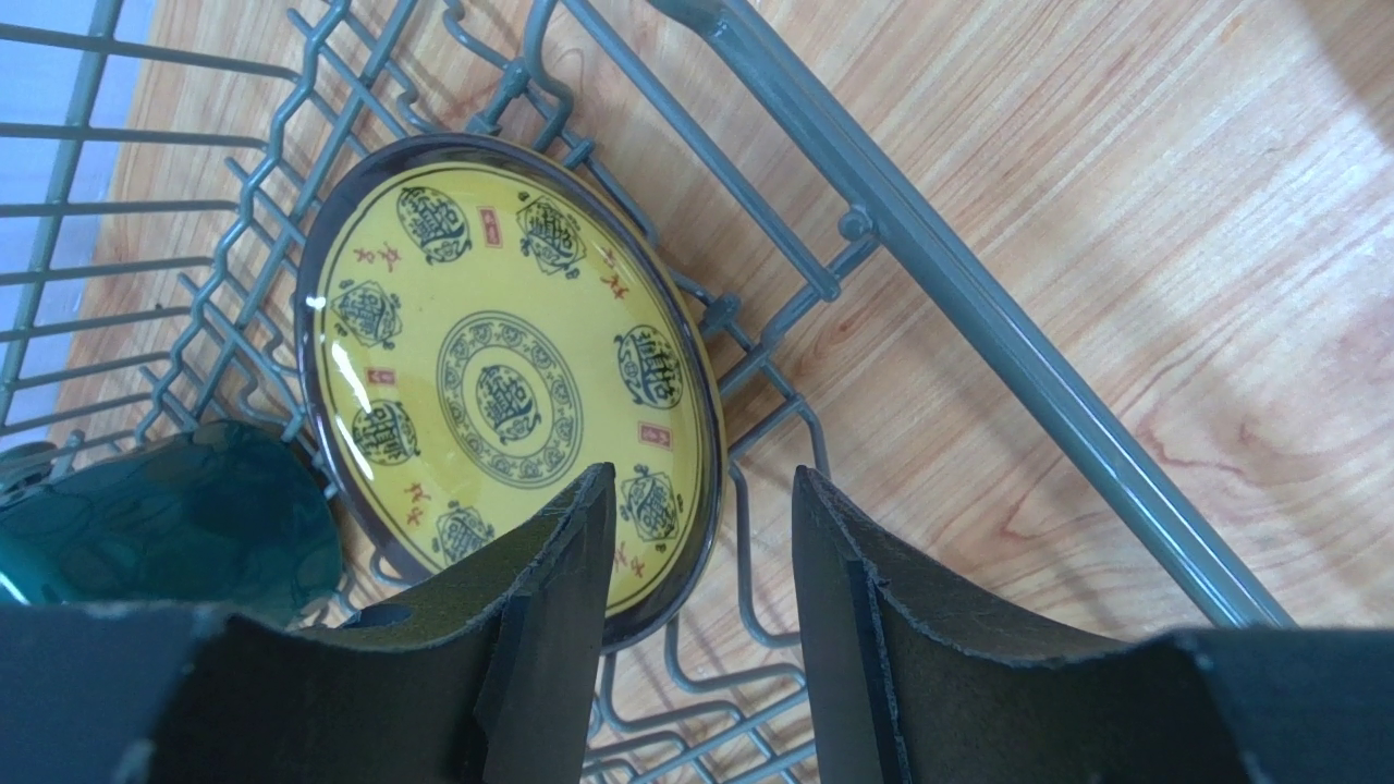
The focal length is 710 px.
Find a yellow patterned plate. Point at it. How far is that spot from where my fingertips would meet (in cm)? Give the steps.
Where the fingertips would meet: pixel (703, 489), depth ≈ 14.9 cm
Yellow patterned plate: pixel (490, 377), depth ≈ 21.0 cm
Ahead = object depth − fingertip depth = 21.0 − 14.9 = 6.1 cm
Right of the fingertips ≈ -6.3 cm
Down from the fingertips ≈ -2.5 cm
Distance = √(ahead² + right² + down²) = √(6.1² + (-6.3)² + (-2.5)²) = 9.1 cm
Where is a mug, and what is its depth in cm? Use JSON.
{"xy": [163, 524], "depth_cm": 23.0}
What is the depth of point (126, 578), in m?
0.216
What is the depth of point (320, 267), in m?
0.214
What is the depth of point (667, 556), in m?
0.195
